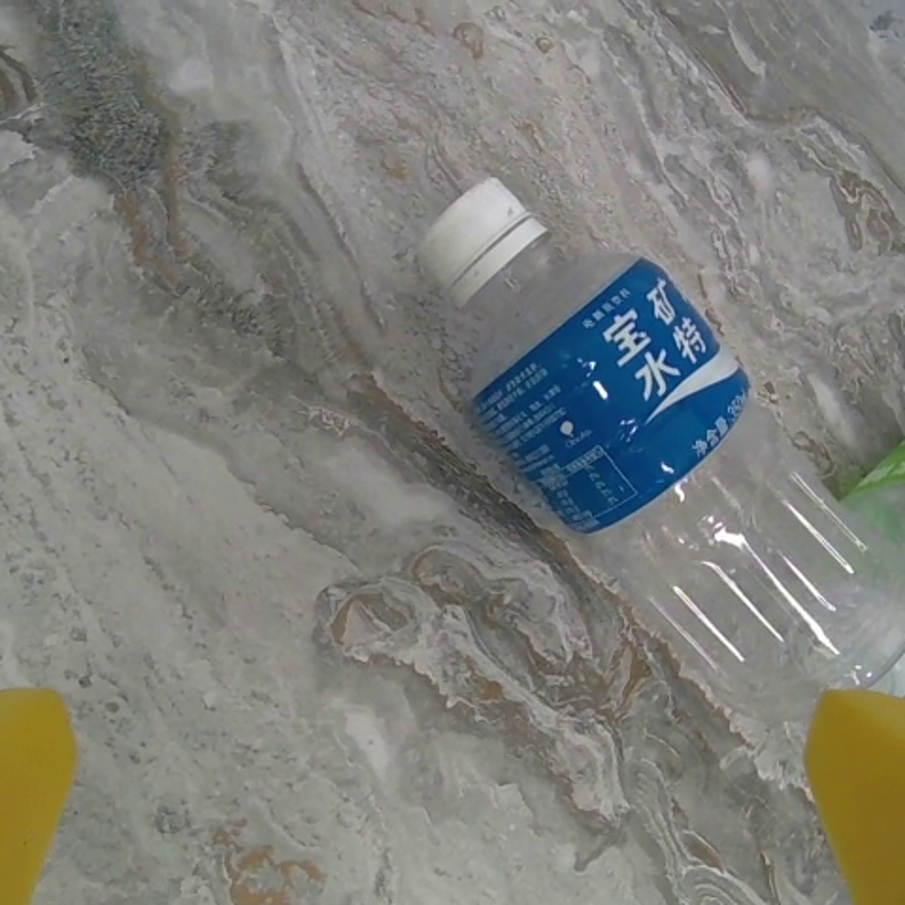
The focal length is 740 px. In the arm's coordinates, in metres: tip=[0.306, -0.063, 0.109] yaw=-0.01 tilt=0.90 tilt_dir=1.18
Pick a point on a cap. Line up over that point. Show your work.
Cap: pixel (487, 225)
Going straight down, the gripper lands at: (266, 731)
Error right in the picture ≈ 0.035 m
Error up in the picture ≈ 0.121 m
Picture right, in the arm's axes = (cos(yaw), sin(yaw)) = (cos(-0.01), sin(-0.01)) = (1.000, -0.010)
Picture up, in the arm's axes = (-sin(yaw), cos(yaw)) = (0.010, 1.000)
Move = error right × picture right + error up × picture up = 0.035 × (1.000, -0.010) + 0.121 × (0.010, 1.000) = (0.036, 0.121) m
New position = tip + move = (0.306, -0.063) + (0.036, 0.121) = (0.342, 0.058) m
Length of the move = √(0.036² + 0.121²) = 0.126 m
Already lined up (within 0.02 m)? 0.126 ≥ 0.02, so no
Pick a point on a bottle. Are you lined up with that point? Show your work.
Bottle: pixel (609, 391)
Going straight down, the gripper lands at: (266, 731)
Error right in the picture ≈ 0.061 m
Error up in the picture ≈ 0.076 m
Picture right, in the arm's axes = (cos(yaw), sin(yaw)) = (cos(-0.01), sin(-0.01)) = (1.000, -0.010)
Picture up, in the arm's axes = (-sin(yaw), cos(yaw)) = (0.010, 1.000)
Move = error right × picture right + error up × picture up = 0.061 × (1.000, -0.010) + 0.076 × (0.010, 1.000) = (0.062, 0.075) m
New position = tip + move = (0.306, -0.063) + (0.062, 0.075) = (0.368, 0.012) m
Length of the move = √(0.062² + 0.075²) = 0.097 m
Lined up (within 0.02 m)? 0.097 ≥ 0.02, so no
